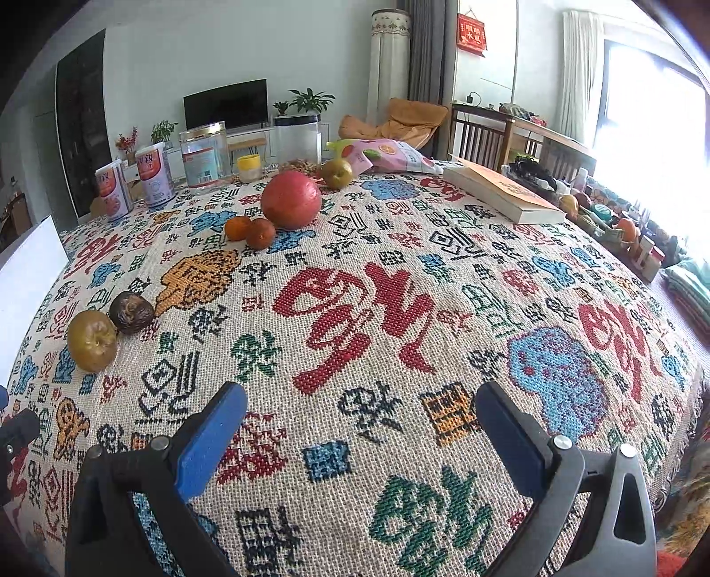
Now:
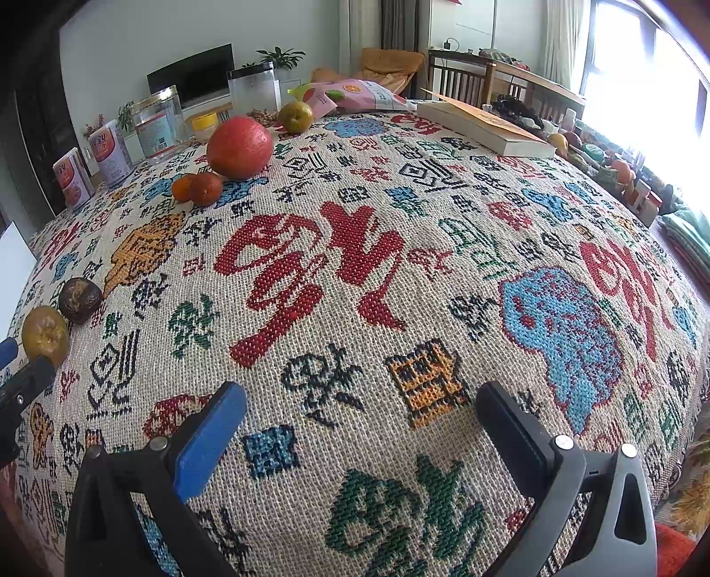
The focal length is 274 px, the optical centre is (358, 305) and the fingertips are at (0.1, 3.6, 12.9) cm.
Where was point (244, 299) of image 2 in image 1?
[303, 339]
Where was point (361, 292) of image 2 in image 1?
[401, 342]
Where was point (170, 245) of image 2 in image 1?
[227, 280]
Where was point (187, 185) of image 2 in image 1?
[243, 228]
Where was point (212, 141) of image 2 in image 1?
[266, 189]
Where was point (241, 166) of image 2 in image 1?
[294, 219]
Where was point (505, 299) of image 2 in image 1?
[511, 353]
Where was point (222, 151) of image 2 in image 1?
[278, 202]
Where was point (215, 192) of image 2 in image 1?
[269, 239]
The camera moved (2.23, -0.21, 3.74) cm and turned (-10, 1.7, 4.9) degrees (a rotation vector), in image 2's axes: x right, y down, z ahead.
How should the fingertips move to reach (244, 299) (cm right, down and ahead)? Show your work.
Match in image 1: (303, 339)
Lens distortion: too large to triangulate
Depth ≈ 14.2 cm
Right of the camera ≈ -6.3 cm
Down from the camera ≈ -0.3 cm
From the fingertips = (right, down, depth) - fingertips = (-6.3, -0.3, 14.2) - (0.1, 3.6, 12.9) = (-6.4, -3.9, 1.3) cm
Is that point where the fingertips would close? no
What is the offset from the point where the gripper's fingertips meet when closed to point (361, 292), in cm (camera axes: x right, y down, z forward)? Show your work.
Match in image 1: (401, 342)
Lens distortion: small
Without the rotation = (401, 342) rotated by (10, -1.7, -4.9) degrees = (393, 291)
Shift in x = 393 - 361 = 32 px
Pixels from centre = 393 - 358 = 35 px
Depth = (focal length × move right - pixels from centre × move ahead) / shift = (274 × 2.23 - 35 × 3.74) / 32 = (611.02 - 130.9) / 32 = 480.12 / 32 = 15.0 cm
Right of the camera = (x - centre x) × depth / focal length = (361 - 358) × 15.0 / 274 = 0.2 cm
Down from the camera = (y - centre y) × depth / focal length = (292 - 305) × 15.0 / 274 = -0.7 cm
From the fingertips = (right, down, depth) - fingertips = (0.2, -0.7, 15.0) - (0.1, 3.6, 12.9) = (0.1, -4.3, 2.1) cm
Is that point where the fingertips would close? no
